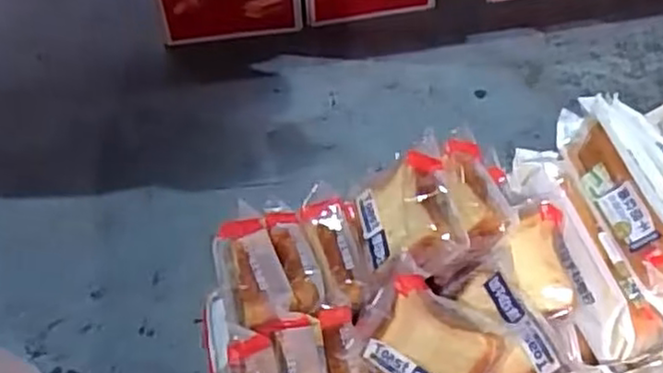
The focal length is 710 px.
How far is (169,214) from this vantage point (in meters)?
1.695

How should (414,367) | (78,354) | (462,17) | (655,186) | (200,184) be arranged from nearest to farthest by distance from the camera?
(414,367) → (655,186) → (78,354) → (200,184) → (462,17)

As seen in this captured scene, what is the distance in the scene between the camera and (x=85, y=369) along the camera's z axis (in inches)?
58.91

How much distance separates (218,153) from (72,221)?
0.387m

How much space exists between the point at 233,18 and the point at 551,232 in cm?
141.2

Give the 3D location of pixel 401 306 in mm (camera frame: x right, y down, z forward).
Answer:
(60, 103, 596)

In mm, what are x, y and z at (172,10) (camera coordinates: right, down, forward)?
(-396, -444, 1871)

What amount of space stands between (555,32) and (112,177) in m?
1.253

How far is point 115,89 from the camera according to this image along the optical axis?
1.870 m

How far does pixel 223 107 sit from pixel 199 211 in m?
0.317

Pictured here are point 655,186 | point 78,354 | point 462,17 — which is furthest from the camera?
point 462,17

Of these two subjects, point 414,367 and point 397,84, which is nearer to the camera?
point 414,367

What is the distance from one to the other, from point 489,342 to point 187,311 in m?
1.133

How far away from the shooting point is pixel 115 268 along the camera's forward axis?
1.628 m

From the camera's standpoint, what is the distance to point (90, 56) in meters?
1.912

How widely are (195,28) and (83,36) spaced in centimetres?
29.7

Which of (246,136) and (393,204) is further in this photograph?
(246,136)

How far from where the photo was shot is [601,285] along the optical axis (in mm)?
637

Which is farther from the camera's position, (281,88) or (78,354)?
(281,88)

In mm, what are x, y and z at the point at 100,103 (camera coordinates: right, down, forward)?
(-573, -205, 1863)

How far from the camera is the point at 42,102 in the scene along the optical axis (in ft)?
6.110

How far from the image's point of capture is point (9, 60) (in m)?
1.897

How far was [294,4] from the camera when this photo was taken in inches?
74.20
